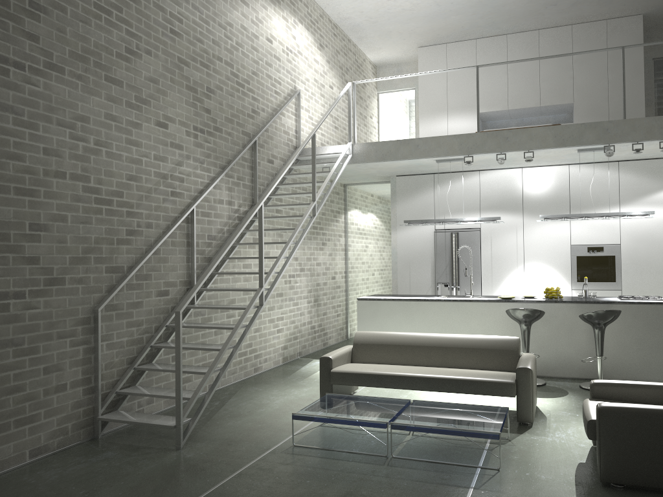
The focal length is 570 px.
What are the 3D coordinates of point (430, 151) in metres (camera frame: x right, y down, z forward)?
(1.44, -1.40, 8.31)

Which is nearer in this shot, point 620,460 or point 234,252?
point 620,460

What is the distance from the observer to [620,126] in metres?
7.41

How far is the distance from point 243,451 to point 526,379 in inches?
101

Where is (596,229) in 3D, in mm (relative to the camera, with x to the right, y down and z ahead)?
(4092, -295, 8862)

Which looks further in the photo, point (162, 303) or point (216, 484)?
point (162, 303)

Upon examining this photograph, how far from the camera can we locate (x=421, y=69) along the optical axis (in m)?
12.1

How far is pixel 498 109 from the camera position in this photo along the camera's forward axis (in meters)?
11.5

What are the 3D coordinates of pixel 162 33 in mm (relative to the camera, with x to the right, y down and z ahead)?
(-1765, -2253, 6009)

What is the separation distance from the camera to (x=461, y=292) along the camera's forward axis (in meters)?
9.56

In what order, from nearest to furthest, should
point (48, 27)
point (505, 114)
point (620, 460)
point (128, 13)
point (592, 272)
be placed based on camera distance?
point (620, 460) < point (48, 27) < point (128, 13) < point (592, 272) < point (505, 114)

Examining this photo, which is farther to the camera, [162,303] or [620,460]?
[162,303]

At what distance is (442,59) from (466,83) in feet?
2.42

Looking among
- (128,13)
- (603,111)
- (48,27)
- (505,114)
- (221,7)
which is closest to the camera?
(48,27)

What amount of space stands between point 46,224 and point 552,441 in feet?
14.7

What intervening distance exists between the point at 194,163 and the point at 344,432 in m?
3.39

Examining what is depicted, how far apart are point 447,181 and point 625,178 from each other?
2705 millimetres

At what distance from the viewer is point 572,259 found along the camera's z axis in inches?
353

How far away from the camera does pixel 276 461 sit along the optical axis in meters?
4.37

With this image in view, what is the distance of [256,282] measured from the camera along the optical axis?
25.5 ft

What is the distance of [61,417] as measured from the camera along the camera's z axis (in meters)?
4.69

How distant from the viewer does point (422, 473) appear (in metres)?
4.09

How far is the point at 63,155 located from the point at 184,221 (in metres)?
1.71
